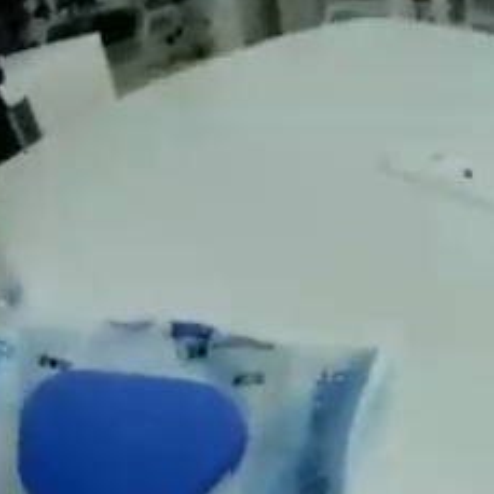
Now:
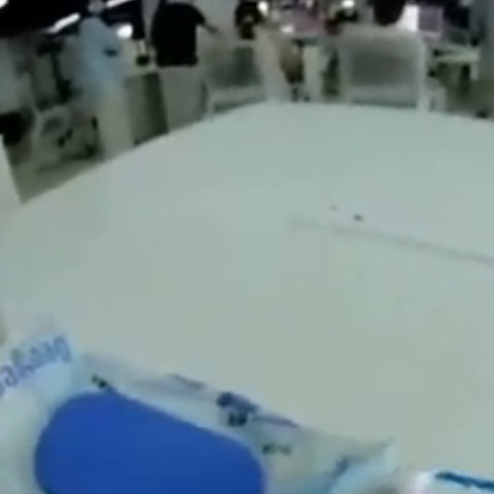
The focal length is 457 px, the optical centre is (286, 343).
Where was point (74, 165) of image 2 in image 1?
[175, 66]
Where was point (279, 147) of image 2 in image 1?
[383, 69]
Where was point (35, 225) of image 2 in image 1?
[93, 140]
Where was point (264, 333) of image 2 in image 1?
[300, 330]
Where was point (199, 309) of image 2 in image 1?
[231, 279]
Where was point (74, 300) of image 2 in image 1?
[100, 244]
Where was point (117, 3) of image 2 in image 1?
out of view
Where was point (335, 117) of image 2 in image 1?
[448, 42]
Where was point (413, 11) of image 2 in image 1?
out of view
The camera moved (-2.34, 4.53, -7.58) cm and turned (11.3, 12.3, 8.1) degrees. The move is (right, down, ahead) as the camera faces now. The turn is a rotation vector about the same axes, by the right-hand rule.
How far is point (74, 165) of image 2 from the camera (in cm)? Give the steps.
Match in image 1: (175, 66)
Lens distortion: too large to triangulate
Depth ≈ 351.7 cm
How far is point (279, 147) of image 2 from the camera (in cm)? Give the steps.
Match in image 1: (383, 69)
Lens distortion: too large to triangulate
Depth ≈ 64.6 cm
